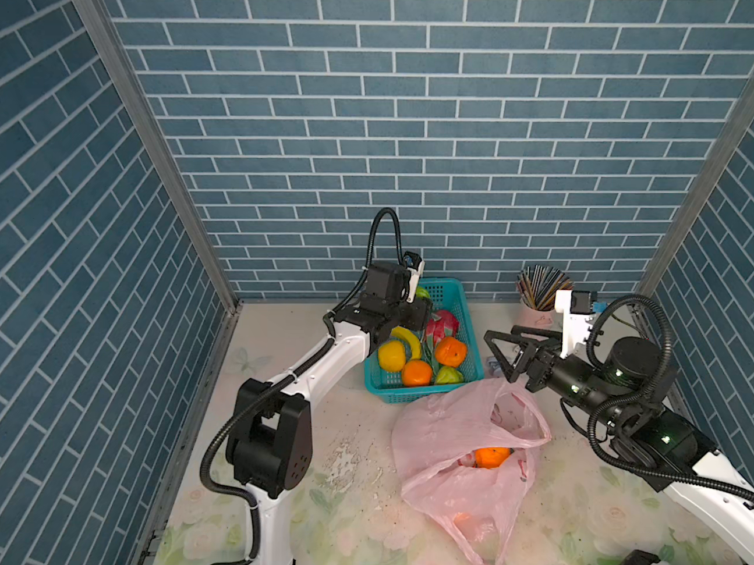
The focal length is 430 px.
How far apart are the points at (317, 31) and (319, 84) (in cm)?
8.8
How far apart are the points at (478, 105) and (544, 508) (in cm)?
82.0
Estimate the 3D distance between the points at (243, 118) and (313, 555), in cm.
87.9
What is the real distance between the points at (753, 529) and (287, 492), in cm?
52.3
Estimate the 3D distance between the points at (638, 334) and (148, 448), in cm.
122.4
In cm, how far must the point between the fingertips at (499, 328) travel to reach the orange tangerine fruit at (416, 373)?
42.8
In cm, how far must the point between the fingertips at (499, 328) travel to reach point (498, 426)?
19.3
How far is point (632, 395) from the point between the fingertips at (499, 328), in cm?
21.0
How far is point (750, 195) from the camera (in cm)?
86.3
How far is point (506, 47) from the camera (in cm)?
77.9
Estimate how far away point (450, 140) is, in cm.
91.6
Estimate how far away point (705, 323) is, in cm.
98.9
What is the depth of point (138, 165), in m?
0.875
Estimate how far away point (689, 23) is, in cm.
75.6
